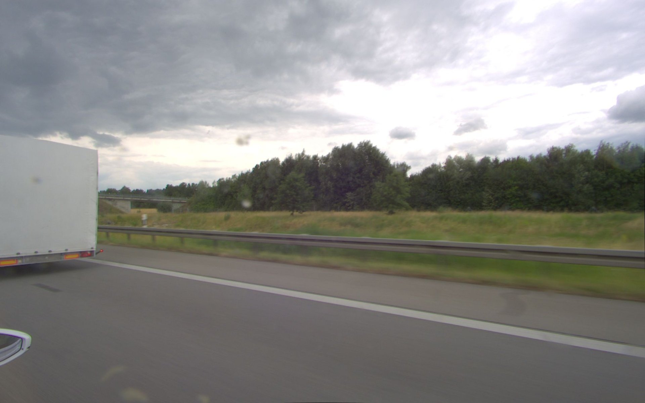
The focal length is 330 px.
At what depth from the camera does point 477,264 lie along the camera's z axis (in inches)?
404

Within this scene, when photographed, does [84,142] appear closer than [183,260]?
Yes

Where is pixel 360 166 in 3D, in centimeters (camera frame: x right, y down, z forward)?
(813, -853, 7047)

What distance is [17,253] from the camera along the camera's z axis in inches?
254

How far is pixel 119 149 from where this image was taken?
8081 millimetres

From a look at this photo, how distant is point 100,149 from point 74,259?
249cm

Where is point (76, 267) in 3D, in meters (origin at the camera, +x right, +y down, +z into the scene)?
(-6.37, 1.49, 8.52)

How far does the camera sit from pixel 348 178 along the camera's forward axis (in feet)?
235

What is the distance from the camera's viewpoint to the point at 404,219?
40.4m

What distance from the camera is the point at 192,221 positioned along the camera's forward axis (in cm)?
6210

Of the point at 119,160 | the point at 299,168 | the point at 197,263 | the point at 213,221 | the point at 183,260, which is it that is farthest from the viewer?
the point at 299,168

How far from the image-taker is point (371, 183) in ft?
234

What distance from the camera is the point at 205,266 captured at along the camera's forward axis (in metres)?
8.70

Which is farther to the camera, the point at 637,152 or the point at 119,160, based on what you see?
the point at 637,152

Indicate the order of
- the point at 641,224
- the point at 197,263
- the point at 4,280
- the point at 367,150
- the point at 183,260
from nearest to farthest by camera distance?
the point at 4,280
the point at 197,263
the point at 183,260
the point at 641,224
the point at 367,150

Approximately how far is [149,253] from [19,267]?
4.80 metres

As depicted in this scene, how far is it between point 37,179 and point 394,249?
7.77 meters

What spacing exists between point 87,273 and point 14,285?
1470mm

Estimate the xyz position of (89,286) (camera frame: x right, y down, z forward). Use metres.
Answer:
(-4.55, 1.48, 6.44)

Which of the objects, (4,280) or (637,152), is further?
(637,152)

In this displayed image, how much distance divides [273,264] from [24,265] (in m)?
5.28

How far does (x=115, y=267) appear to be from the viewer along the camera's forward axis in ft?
27.7

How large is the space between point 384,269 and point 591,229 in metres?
34.6
